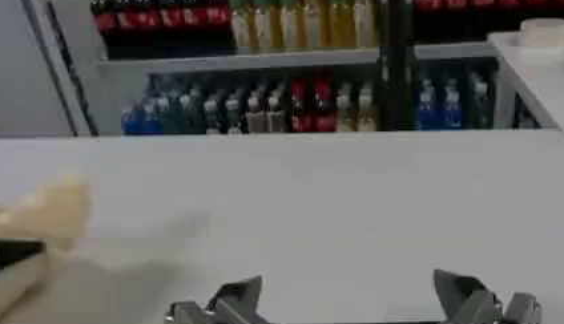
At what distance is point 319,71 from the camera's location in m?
1.50

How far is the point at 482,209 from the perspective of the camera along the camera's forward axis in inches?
15.92

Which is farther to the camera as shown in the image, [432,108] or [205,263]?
[432,108]

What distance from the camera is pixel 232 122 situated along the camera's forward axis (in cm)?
147.6

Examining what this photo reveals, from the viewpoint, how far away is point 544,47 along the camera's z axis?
88.0cm

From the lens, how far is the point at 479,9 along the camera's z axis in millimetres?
1179

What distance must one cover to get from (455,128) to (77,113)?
1.86 meters

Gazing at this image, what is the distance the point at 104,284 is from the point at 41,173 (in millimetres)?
285

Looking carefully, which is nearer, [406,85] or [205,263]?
[205,263]

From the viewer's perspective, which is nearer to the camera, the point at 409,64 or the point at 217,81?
the point at 409,64

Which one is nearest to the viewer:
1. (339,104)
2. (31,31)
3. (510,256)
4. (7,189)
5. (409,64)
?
(510,256)

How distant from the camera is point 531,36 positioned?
0.89 m

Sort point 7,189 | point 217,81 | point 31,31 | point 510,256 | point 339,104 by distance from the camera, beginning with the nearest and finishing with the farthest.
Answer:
point 510,256 → point 7,189 → point 339,104 → point 217,81 → point 31,31

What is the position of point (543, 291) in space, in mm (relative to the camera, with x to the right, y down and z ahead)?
(196, 97, 302)

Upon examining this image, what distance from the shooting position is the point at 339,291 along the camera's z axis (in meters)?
0.34

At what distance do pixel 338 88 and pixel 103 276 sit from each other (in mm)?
1148

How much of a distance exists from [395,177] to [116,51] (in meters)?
1.25

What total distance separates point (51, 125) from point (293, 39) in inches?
64.26

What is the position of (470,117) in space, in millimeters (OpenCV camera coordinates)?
(566, -135, 1275)

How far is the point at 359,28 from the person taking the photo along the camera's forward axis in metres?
1.26

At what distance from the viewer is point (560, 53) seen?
83.7 centimetres

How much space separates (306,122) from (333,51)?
0.24 metres

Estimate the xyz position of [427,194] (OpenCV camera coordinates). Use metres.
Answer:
(0.152, 0.034, 0.442)
